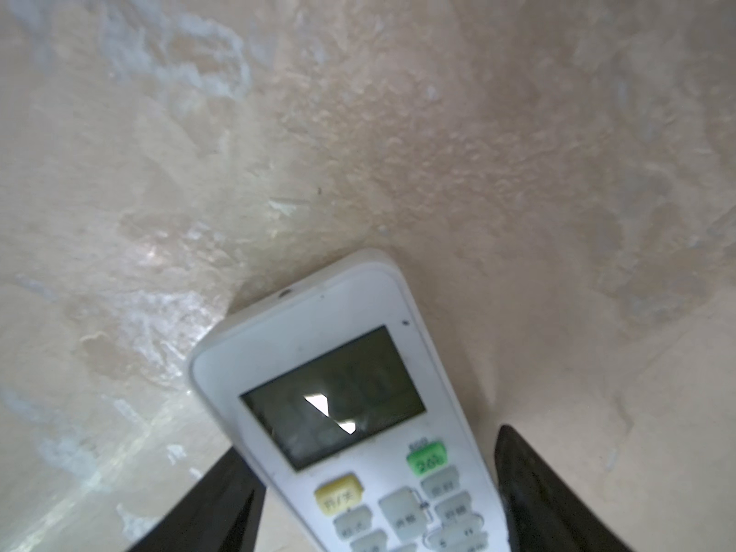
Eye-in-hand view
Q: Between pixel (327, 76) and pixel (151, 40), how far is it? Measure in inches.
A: 1.4
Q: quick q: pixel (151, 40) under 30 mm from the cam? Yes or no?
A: no
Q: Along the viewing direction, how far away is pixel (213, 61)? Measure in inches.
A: 2.6
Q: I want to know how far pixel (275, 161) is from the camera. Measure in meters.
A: 0.073
